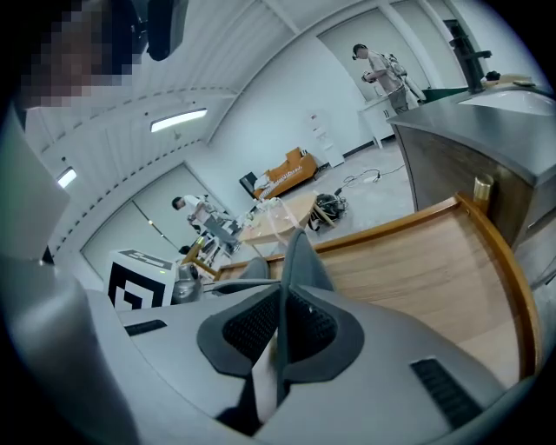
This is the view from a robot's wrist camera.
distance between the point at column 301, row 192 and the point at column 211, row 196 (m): 2.60
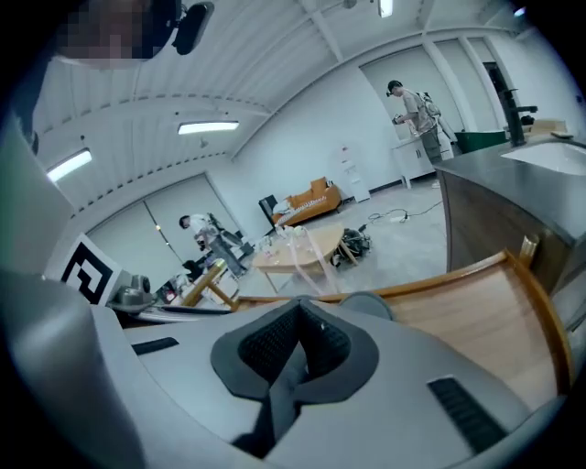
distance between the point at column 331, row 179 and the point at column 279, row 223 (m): 1.63
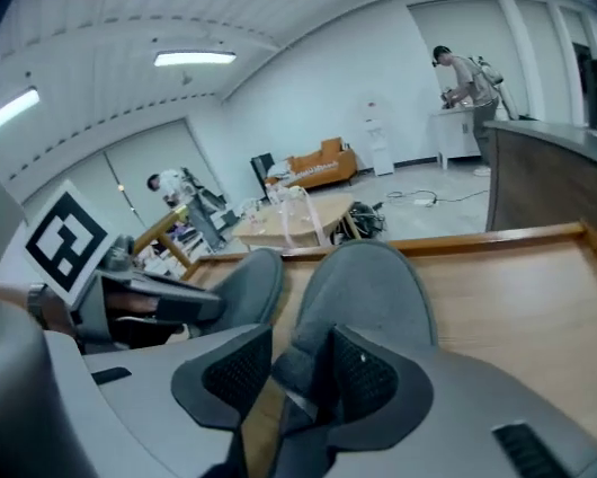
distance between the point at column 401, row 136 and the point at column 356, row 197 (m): 1.34
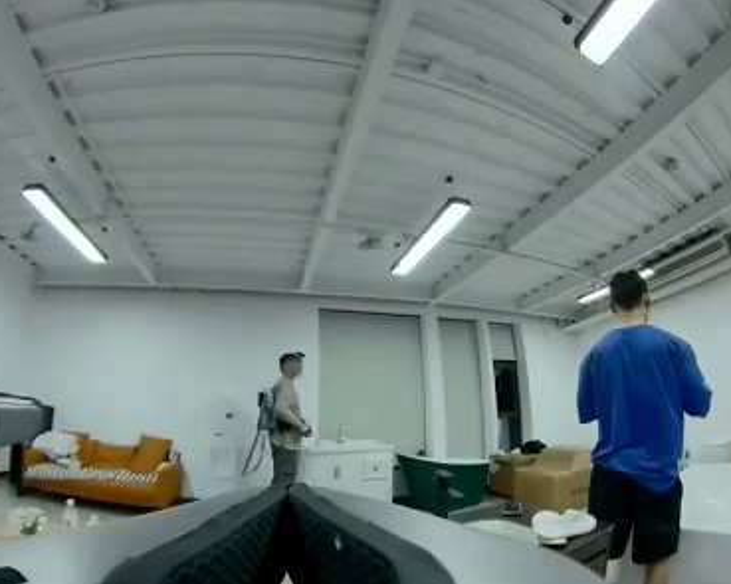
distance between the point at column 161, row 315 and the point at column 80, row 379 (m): 1.30
